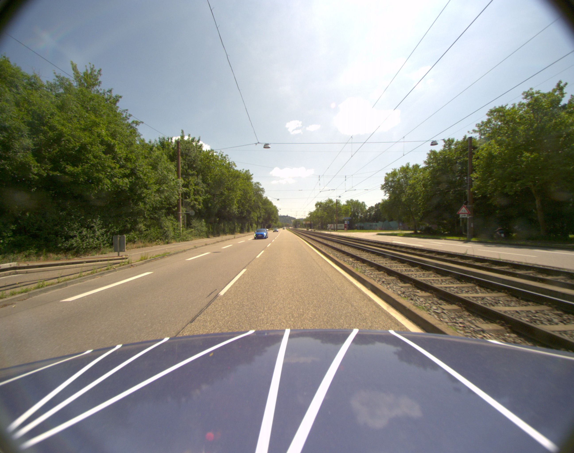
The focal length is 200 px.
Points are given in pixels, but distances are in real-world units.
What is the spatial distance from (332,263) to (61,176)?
13509mm

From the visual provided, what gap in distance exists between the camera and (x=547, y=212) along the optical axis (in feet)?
66.3

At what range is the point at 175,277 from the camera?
729 centimetres

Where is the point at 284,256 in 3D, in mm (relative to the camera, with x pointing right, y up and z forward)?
(-189, -1577, 11419)

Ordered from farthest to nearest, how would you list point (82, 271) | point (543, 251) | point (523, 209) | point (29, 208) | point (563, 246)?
1. point (523, 209)
2. point (563, 246)
3. point (543, 251)
4. point (29, 208)
5. point (82, 271)

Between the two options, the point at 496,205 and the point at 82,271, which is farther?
the point at 496,205

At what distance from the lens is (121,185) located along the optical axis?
12.9m

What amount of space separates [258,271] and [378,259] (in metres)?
5.75

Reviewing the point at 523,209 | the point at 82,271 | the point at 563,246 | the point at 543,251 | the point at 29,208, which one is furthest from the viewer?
the point at 523,209

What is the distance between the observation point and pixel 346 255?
1023 cm

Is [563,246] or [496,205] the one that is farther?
[496,205]

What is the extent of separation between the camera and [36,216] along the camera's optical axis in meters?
9.51

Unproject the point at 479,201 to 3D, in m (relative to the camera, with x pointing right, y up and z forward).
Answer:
(25.38, 3.66, 26.76)

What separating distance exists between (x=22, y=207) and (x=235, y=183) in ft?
96.0

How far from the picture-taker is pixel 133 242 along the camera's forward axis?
49.7 feet

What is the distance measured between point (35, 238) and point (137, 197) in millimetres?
5498

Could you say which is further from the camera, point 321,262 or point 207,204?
point 207,204

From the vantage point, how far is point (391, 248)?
13916mm

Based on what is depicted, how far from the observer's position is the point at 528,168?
16.7 m

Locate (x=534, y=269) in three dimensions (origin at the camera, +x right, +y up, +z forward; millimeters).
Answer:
(8408, -1388, 6892)

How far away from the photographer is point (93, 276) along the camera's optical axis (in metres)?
7.27

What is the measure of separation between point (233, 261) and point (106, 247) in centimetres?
845

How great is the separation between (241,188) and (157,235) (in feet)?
73.8
